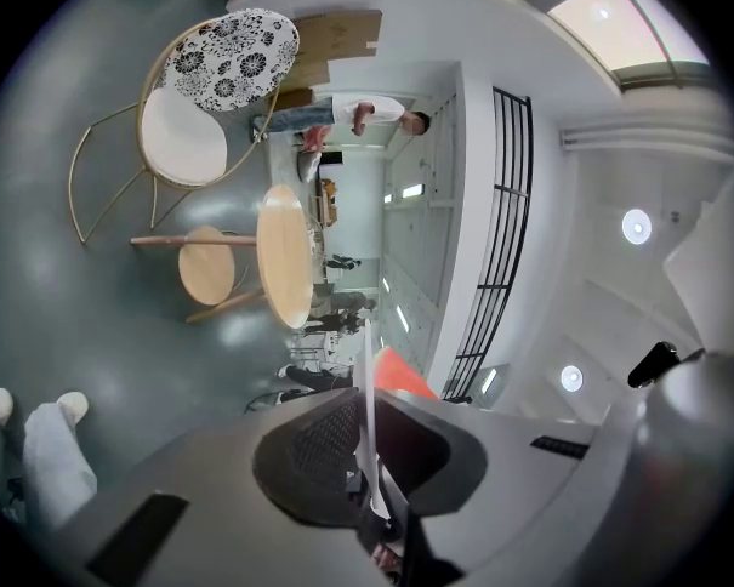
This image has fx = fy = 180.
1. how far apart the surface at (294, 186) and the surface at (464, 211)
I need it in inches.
~140.4 inches
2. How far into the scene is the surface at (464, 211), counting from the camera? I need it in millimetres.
2071 millimetres or so.
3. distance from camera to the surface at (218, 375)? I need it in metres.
Maybe 1.035 metres.
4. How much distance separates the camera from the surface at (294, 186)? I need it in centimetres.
Close to 366.4 centimetres.
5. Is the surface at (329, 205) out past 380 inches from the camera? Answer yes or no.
No
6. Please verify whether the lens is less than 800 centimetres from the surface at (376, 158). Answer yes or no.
Yes
